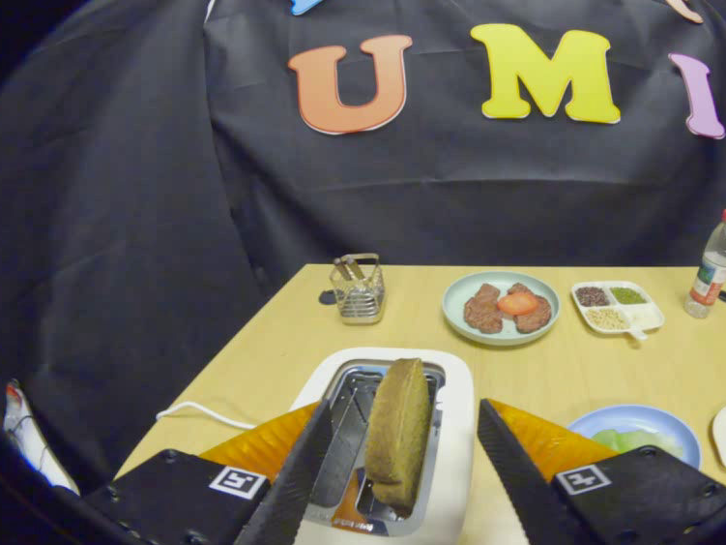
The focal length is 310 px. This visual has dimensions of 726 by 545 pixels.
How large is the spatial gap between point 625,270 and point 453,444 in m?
0.657

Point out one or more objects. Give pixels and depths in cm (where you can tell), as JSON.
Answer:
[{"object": "clear bottle", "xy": [711, 265]}, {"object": "toaster", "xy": [452, 457], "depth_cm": 13.6}, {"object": "red tomato slice", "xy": [518, 303], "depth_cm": 46.0}, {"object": "tabletop", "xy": [646, 365], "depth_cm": 28.3}, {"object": "leafy greens", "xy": [636, 439], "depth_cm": 16.4}, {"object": "white cord", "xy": [207, 411]}]

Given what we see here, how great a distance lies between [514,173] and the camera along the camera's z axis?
2.015 ft

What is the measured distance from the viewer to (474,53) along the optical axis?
1.653 ft

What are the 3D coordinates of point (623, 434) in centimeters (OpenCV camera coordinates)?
(24.7, 19.1, 18.2)

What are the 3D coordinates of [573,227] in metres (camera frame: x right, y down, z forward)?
(0.506, -0.126, 0.624)

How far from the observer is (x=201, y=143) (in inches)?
27.91

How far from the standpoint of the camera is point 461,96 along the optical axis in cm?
56.8

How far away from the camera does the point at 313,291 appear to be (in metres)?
0.653

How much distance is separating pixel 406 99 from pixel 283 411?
73.2 cm

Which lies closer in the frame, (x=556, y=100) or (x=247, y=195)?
(x=556, y=100)

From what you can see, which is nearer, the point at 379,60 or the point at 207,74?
the point at 379,60

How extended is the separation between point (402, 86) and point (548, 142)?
370 millimetres

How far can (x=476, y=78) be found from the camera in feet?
1.758

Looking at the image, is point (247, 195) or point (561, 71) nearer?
point (561, 71)

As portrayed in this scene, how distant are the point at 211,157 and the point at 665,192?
1235mm

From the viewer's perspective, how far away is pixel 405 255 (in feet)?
2.583

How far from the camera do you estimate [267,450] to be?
93mm
